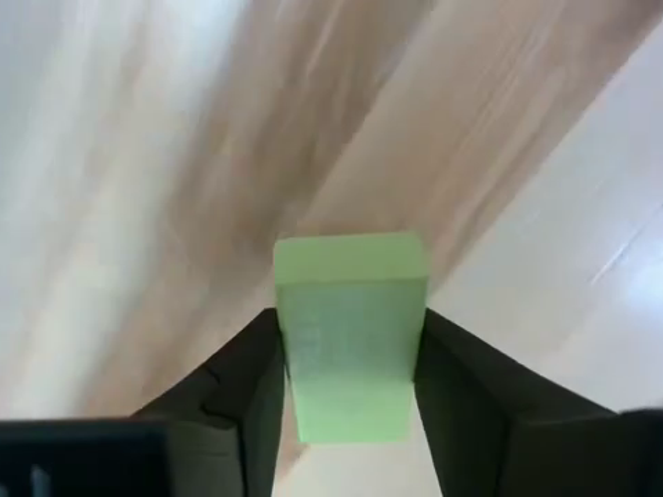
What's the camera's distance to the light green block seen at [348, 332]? 3.6 inches.
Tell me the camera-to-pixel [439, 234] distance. 4.7 inches.
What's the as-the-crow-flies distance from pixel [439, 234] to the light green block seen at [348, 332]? 1.7 inches.
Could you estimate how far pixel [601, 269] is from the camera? 5.0 inches.
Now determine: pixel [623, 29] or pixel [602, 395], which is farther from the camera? Pixel [602, 395].
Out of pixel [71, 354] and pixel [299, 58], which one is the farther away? Pixel [71, 354].
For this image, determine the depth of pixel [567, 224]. 4.8 inches.
